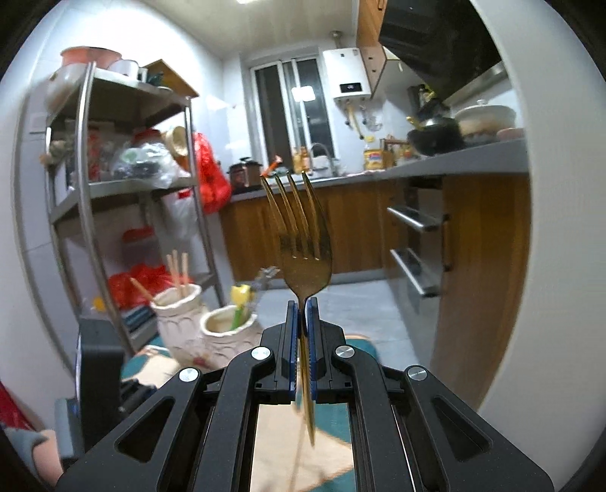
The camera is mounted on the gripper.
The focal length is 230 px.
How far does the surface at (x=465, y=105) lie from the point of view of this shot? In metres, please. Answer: 0.880 m
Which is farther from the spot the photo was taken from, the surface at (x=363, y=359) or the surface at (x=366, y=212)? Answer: the surface at (x=366, y=212)
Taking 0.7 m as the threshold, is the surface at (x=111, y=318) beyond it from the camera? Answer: nope
